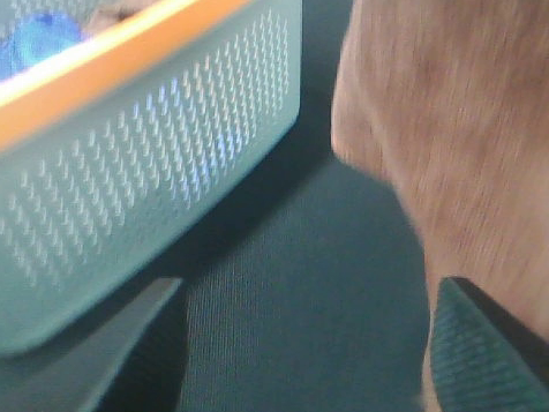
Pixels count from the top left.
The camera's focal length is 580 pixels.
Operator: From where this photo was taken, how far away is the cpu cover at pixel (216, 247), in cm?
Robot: not in frame
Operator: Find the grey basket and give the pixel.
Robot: (114, 178)
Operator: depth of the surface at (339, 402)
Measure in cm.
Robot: 36.0
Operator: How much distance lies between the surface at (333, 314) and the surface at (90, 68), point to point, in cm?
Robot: 22.2
